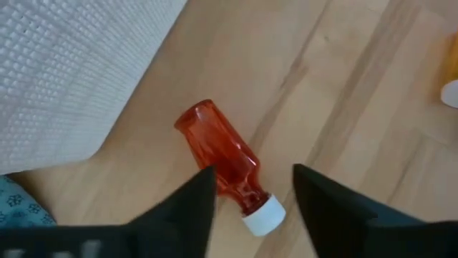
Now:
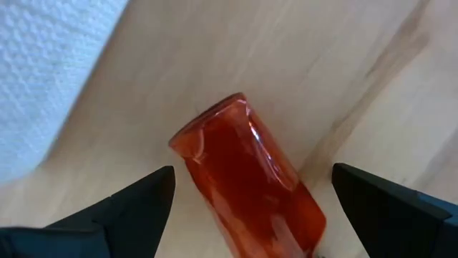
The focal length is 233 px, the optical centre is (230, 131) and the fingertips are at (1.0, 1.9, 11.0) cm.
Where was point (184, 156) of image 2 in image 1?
[183, 132]
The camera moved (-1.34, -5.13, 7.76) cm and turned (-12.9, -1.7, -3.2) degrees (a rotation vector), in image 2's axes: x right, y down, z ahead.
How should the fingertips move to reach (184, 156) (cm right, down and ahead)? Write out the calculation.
In image 1: (183, 132)
Lens distortion: small
With the camera's turn undone = (183, 132) rotated by (12.9, 1.7, 3.2) degrees = (191, 76)
Disparity in y = 76 - 156 = -80 px
Pixels from centre = 76 - 131 = -55 px
Depth = (focal length × move down - pixels from centre × move ahead) / disparity = (233 × (-5.13) - (-55) × 7.76) / (-80) = (-1195.29 - (-426.8)) / (-80) = -768.49 / (-80) = 9.6 cm
Right of the camera = (x - centre x) × depth / focal length = (184 - 230) × 9.6 / 233 = -1.9 cm
Down from the camera = (y - centre y) × depth / focal length = (156 - 131) × 9.6 / 233 = 1.0 cm
Offset = (right, down, depth) - fingertips = (-1.9, 1.0, 9.6) - (1.0, 1.9, 11.0) = (-2.9, -0.9, -1.4) cm
Would closing now pinch that exact spot? maybe
